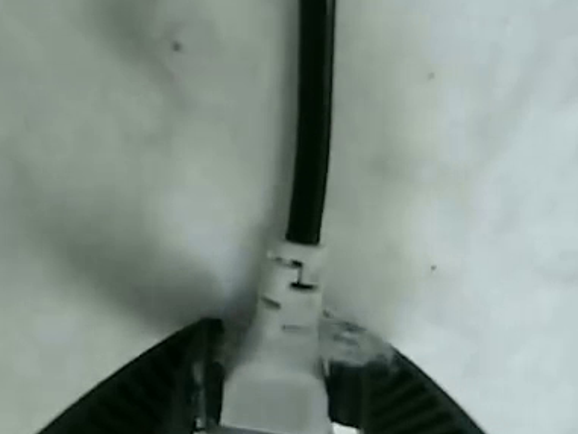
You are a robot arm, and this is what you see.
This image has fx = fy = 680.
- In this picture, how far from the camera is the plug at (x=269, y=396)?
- 11.2 centimetres.
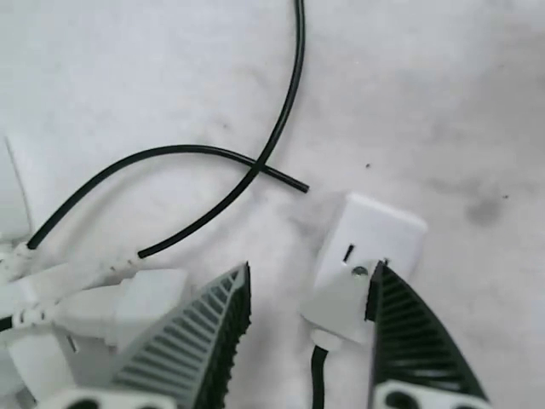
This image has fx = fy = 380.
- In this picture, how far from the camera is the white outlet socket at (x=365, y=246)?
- 13.0 centimetres.
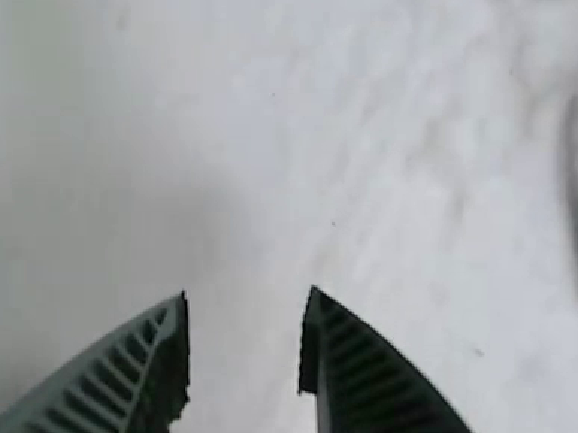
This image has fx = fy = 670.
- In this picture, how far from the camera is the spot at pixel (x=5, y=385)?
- 19.0 centimetres.
